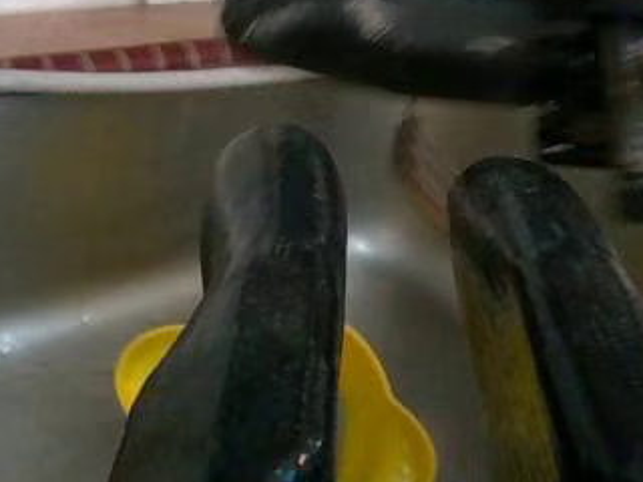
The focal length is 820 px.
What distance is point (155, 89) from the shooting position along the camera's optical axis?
0.404m

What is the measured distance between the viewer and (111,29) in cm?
43.7

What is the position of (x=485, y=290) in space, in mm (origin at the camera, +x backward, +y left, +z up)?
(-85, -17, -5)

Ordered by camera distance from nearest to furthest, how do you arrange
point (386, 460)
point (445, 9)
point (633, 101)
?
point (633, 101) → point (445, 9) → point (386, 460)

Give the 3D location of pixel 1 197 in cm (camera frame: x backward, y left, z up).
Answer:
(-39.4, 15.6, 2.1)

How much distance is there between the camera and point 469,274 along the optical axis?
92mm

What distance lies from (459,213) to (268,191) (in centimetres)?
2.3

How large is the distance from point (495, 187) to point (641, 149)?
0.059 metres

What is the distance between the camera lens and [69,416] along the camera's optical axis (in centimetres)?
41.0

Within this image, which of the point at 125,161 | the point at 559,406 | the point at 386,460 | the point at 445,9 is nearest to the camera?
the point at 559,406

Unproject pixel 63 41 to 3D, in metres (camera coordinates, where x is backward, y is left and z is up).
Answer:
(-0.414, 0.134, 0.104)

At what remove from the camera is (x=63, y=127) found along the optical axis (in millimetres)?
394

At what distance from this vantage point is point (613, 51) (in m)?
0.147

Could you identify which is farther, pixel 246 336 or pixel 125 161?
pixel 125 161

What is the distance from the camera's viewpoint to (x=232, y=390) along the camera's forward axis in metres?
0.062

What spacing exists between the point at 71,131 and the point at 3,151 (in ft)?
0.108

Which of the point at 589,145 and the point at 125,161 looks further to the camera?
the point at 125,161

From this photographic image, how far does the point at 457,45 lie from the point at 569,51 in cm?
2.3

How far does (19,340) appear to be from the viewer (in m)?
0.430

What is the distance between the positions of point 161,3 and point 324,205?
430 millimetres

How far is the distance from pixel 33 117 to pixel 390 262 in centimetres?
24.8

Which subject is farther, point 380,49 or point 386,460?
point 386,460

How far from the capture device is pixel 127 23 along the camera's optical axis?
1.474 feet
